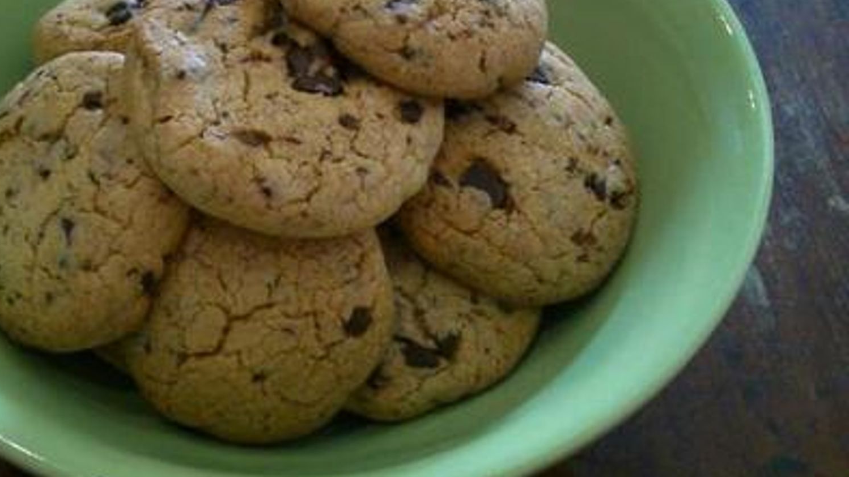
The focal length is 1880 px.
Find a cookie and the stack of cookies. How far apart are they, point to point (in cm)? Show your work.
Cookie: at (271, 117), depth ≈ 39.6 cm
Stack of cookies: at (301, 162), depth ≈ 38.9 cm
Difference across the image ≈ 1.1 cm
Depth difference = 39.6 - 38.9 = 0.7 cm
Straight-line distance = sqrt(difference across the image^2 + depth difference^2) = sqrt(1.1^2 + 0.7^2) = 1.3 cm
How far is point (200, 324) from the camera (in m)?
0.403
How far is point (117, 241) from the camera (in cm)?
40.1
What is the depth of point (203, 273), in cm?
40.5
